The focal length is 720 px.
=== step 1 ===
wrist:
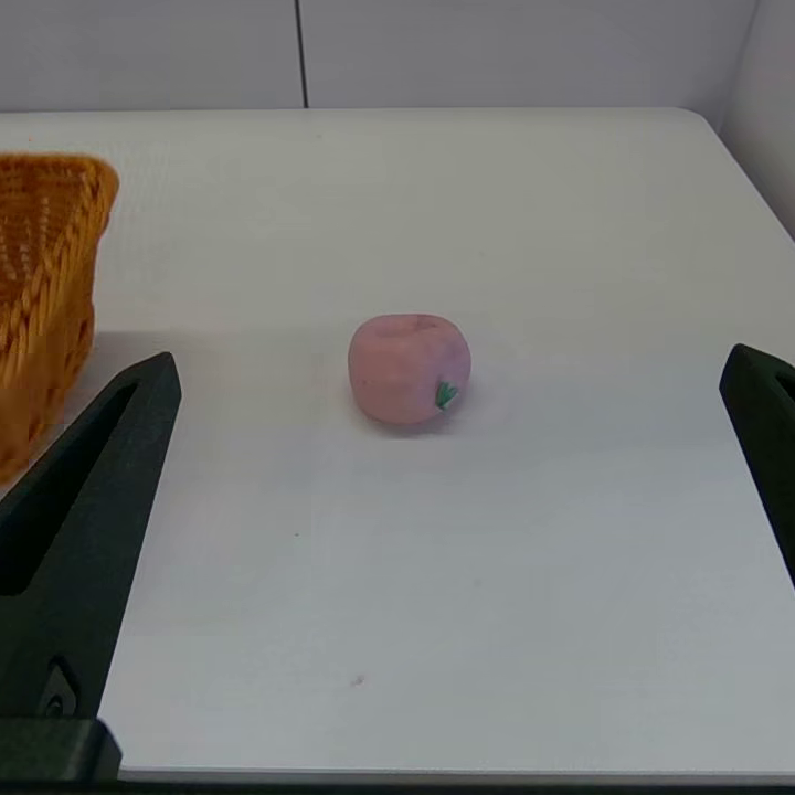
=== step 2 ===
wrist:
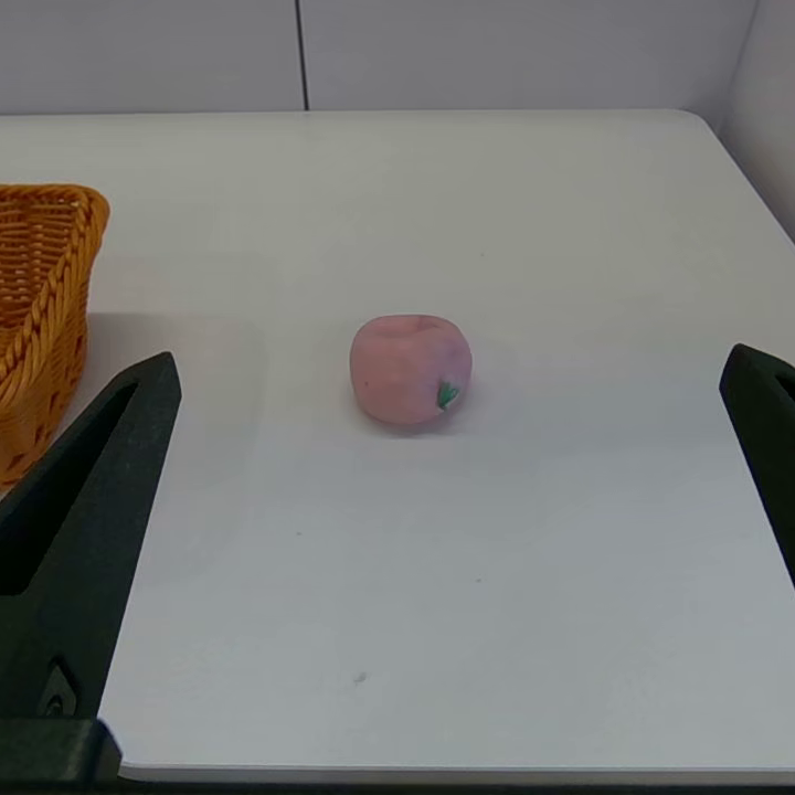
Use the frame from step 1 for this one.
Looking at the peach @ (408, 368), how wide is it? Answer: About 6.4 centimeters.
